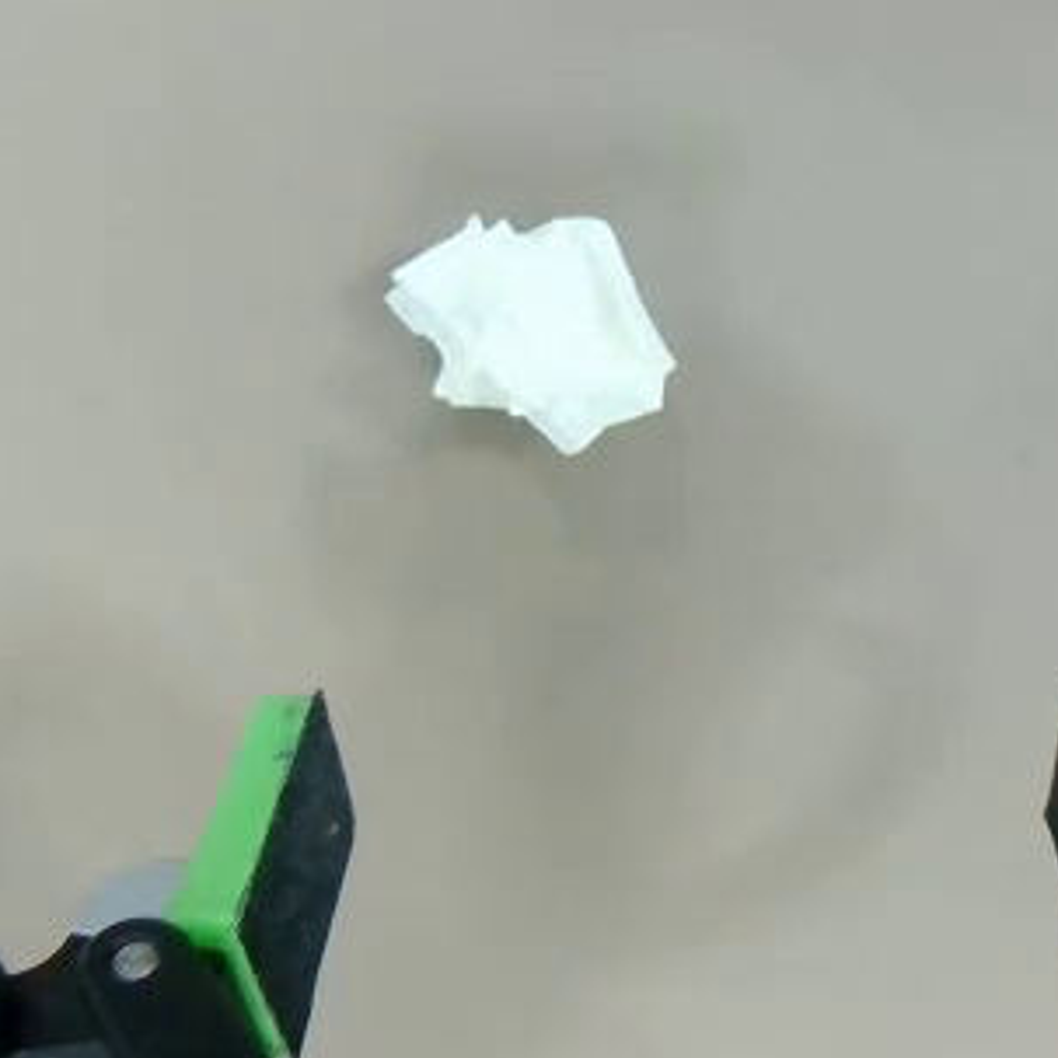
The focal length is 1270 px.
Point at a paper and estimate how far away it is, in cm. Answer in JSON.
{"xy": [535, 322], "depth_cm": 31.6}
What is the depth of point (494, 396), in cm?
32.1
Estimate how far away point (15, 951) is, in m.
0.324
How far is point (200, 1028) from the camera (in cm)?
8.1
